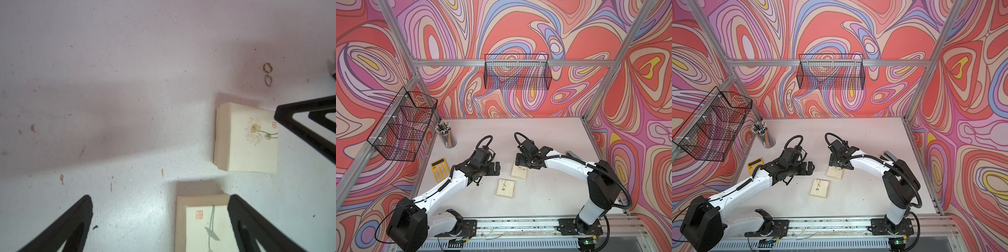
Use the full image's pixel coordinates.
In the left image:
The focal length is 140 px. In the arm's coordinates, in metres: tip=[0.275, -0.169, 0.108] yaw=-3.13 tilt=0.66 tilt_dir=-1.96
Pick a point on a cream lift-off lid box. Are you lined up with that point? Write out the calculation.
Cream lift-off lid box: pixel (245, 139)
Spot straight below the gripper: (138, 174)
Error right in the image ≈ 0.141 m
Error up in the image ≈ 0.042 m
Image right, in the arm's axes = (cos(yaw), sin(yaw)) = (cos(-3.13), sin(-3.13)) = (-1.000, -0.012)
Image up, in the arm's axes = (-sin(yaw), cos(yaw)) = (0.012, -1.000)
Move = error right * image right + error up * image up = 0.141 * (-1.000, -0.012) + 0.042 * (0.012, -1.000) = (-0.140, -0.044) m
New position = tip + move = (0.275, -0.169) + (-0.140, -0.044) = (0.135, -0.213) m
Distance to move = sqrt((-0.140)^2 + (-0.044)^2) = 0.147 m
Lined up (within 0.02 m)? 0.147 >= 0.02, so no
